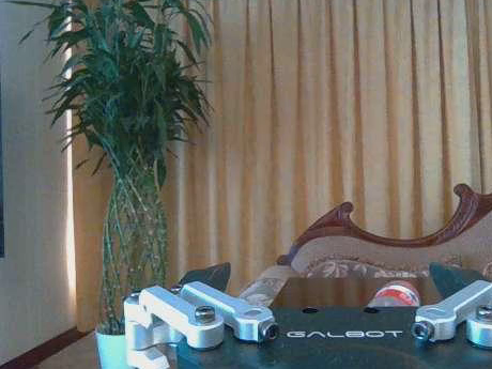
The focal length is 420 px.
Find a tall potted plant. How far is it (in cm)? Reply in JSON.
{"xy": [131, 92], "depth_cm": 190.9}
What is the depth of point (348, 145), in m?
2.573
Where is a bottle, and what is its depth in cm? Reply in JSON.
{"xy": [399, 293], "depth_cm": 56.8}
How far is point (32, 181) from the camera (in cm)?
240.8
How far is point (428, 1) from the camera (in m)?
2.526
